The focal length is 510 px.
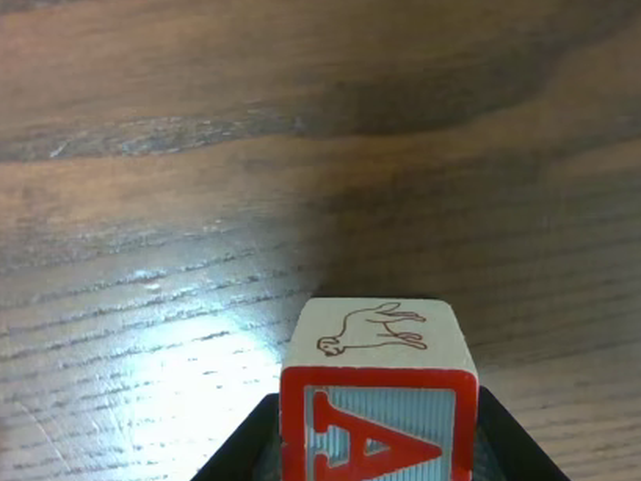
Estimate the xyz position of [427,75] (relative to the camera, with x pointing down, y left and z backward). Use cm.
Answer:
(-3.1, -2.0, -9.4)

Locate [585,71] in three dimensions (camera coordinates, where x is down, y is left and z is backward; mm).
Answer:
(-32, -50, -91)

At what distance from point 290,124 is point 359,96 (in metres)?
0.01

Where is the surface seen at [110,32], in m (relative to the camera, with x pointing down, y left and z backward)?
(-0.039, 0.039, -0.099)

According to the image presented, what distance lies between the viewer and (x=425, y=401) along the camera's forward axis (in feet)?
0.24

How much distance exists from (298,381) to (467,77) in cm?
6.3

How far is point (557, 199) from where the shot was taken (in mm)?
96

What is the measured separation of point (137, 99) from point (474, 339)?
8.2cm

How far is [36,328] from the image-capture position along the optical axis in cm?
11.3

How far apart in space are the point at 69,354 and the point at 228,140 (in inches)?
2.28

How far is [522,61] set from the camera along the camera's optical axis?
92 mm

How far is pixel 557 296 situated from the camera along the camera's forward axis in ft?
0.33

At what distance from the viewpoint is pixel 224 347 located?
110mm

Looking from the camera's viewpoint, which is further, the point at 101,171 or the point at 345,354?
the point at 101,171

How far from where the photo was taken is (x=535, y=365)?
10.4 centimetres

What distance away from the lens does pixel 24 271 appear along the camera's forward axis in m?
0.11

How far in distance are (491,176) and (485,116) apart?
0.038 feet

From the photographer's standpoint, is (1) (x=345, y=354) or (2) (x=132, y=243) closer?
(1) (x=345, y=354)

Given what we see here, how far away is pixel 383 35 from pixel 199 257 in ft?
0.18

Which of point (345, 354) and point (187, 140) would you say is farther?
point (187, 140)

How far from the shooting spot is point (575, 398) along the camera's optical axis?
0.342ft
